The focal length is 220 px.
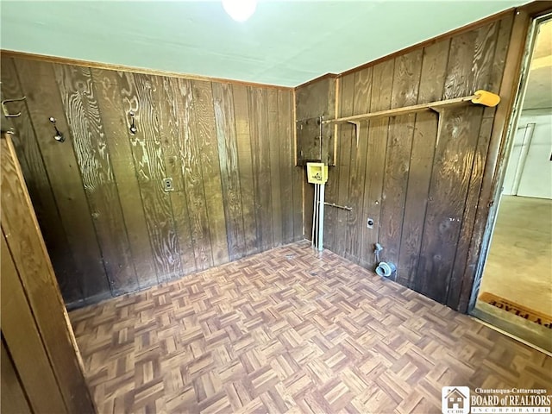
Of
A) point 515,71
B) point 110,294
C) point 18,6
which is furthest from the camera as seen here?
point 110,294

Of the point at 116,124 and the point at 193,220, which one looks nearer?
the point at 116,124

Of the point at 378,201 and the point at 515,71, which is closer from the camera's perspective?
the point at 515,71

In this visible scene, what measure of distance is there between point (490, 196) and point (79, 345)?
3183 millimetres

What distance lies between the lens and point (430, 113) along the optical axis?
1.81 m

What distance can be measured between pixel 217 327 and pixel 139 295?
1.02 m

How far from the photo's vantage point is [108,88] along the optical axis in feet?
6.22

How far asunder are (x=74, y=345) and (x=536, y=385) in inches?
97.1

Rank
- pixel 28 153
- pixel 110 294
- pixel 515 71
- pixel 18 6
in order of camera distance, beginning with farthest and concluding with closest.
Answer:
pixel 110 294 > pixel 28 153 > pixel 515 71 > pixel 18 6

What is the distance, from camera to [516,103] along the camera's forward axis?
146 cm

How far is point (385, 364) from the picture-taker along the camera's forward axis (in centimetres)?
144

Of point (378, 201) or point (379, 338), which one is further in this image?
point (378, 201)

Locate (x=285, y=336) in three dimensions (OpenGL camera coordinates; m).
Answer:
(0.07, -0.98, -1.68)

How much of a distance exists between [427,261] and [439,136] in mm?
1074

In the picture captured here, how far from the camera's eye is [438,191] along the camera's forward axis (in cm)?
184

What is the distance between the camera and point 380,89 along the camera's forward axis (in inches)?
82.4

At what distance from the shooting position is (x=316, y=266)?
263 centimetres

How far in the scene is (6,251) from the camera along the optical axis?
698 millimetres

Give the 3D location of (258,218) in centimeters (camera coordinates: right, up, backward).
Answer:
(-23, -15, -297)

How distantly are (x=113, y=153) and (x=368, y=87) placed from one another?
2.47 metres

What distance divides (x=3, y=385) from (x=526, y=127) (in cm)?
968

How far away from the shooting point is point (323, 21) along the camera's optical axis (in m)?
1.39

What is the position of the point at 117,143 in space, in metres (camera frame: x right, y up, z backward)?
(-1.42, 0.57, -2.01)
